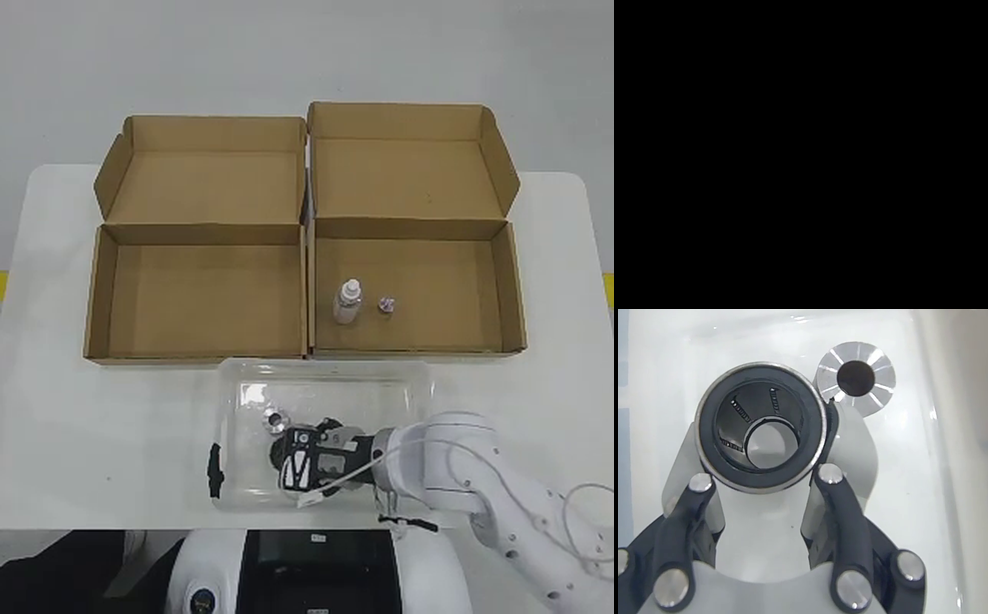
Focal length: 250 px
What's the distance from my viewpoint to the spot at pixel (x=894, y=311) (meters)? Roughly is fine. Leave out the unit. Answer: 0.16
Which is nearer to us in this shot, the spot at pixel (x=722, y=466) or the spot at pixel (x=893, y=438)? Answer: spot at pixel (x=722, y=466)
What's the camera's distance to the spot at pixel (x=691, y=380) (meters)? Roughly is fine. Leave out the unit. Answer: 0.16
Could you estimate how far the spot at pixel (x=693, y=351) is from the camera (meters)? Roughly is fine. Leave out the unit. Answer: 0.16
Camera-to-spot at pixel (x=947, y=323) range (meters)? Roughly is fine. Leave out the unit. Answer: 0.15
What's the camera depth reading for the spot at pixel (x=923, y=450) (meters)? Roughly is fine. Leave out the unit. Answer: 0.17
What's the length of the vector from the spot at pixel (x=722, y=466) to the spot at pixel (x=693, y=351) (meters)? Roughly is fine. Leave out the unit. Answer: 0.11
